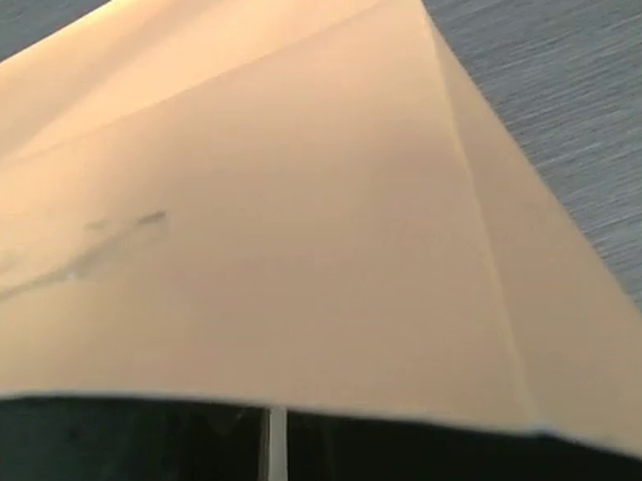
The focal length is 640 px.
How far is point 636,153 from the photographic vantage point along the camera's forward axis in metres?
0.30

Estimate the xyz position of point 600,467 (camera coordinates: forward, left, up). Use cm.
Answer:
(3.4, -1.5, -1.2)

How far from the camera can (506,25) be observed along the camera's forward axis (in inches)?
13.28

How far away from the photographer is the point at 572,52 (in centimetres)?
32.4

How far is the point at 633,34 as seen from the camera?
32.1 centimetres

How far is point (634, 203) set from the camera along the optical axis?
294 mm

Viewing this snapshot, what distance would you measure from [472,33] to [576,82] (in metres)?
0.06

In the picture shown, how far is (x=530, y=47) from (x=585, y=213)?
94mm

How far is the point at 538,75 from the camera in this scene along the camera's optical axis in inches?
12.77

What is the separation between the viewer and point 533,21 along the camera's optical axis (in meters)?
0.33

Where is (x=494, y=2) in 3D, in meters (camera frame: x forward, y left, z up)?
(0.343, -0.094, 0.129)

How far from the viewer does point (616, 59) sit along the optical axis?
0.32m

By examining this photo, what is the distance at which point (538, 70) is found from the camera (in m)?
0.33

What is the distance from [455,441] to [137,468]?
2.3cm

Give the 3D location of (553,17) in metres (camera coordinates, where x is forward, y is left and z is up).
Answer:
(0.333, -0.121, 0.117)
